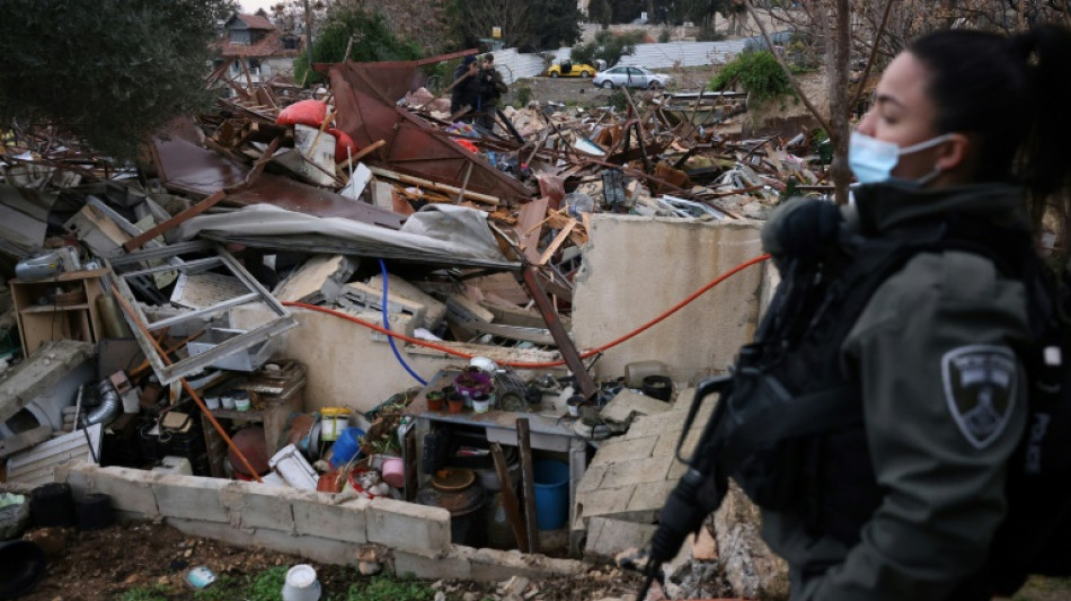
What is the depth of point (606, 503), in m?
4.48
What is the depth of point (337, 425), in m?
6.20
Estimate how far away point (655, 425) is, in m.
5.02
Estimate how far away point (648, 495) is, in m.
4.32
